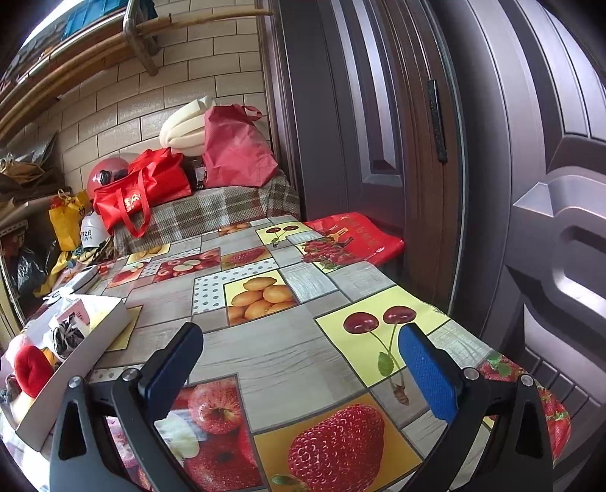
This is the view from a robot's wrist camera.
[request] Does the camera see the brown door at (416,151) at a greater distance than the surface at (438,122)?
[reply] Yes
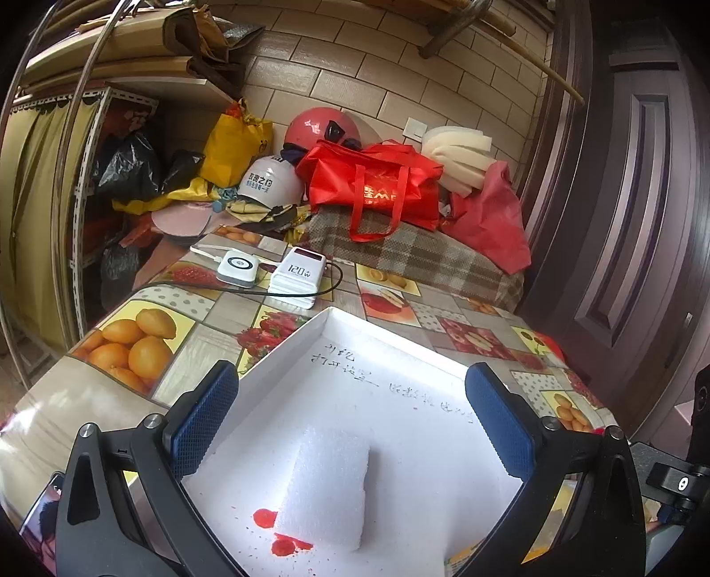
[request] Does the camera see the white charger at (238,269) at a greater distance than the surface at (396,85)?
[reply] No
